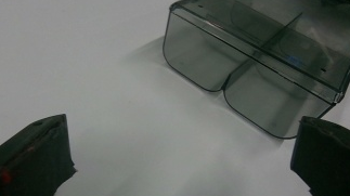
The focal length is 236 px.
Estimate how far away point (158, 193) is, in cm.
12.9
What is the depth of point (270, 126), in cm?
16.7
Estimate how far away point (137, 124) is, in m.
0.157
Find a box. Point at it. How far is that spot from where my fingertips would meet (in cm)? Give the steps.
Where the fingertips would meet: at (179, 132), depth ≈ 11.4 cm
Box: at (266, 57), depth ≈ 14.4 cm
Forward = object depth - fingertip depth = 14.4 - 11.4 = 3.0 cm
Right of the fingertips ≈ 5.6 cm
Down from the fingertips ≈ -4.4 cm
Straight-line distance = √(forward² + right² + down²) = √(3.0² + 5.6² + (-4.4)²) = 7.7 cm
